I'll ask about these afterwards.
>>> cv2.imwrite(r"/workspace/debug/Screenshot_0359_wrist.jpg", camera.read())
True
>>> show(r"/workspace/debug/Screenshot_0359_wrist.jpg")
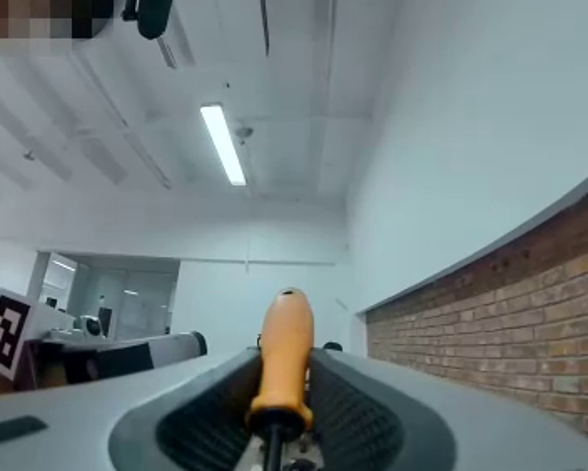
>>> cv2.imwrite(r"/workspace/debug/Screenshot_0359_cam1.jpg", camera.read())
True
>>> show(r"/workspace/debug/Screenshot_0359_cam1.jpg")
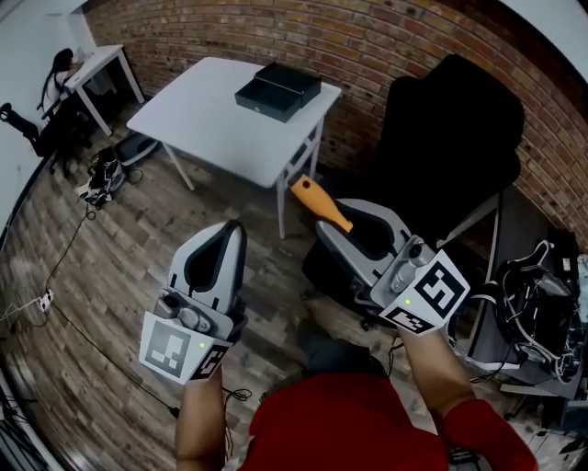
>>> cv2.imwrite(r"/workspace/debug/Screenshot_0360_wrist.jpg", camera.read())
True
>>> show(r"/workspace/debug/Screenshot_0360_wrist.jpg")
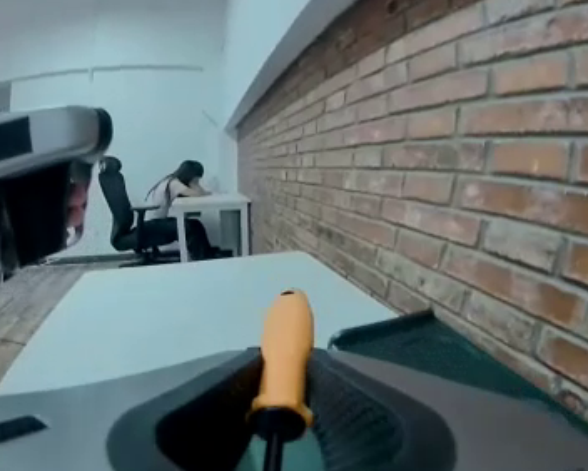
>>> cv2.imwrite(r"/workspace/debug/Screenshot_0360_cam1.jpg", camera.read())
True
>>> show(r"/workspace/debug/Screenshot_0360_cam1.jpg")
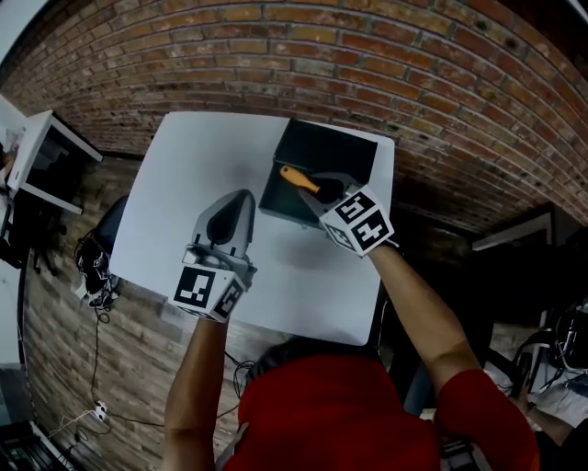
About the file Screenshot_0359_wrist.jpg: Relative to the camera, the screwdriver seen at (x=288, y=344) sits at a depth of 0.11m.
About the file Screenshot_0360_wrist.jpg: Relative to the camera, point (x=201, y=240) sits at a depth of 1.98m.
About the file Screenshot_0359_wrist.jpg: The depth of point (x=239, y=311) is 3.18m.
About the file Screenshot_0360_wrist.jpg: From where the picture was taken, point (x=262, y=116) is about 1.49m away.
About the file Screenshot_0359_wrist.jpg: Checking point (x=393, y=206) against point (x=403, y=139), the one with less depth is point (x=403, y=139).
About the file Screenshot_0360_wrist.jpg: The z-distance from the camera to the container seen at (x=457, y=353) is 0.22m.
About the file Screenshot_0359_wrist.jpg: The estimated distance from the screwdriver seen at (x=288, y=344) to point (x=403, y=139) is 1.83m.
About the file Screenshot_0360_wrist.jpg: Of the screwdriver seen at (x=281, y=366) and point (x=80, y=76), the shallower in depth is the screwdriver seen at (x=281, y=366).
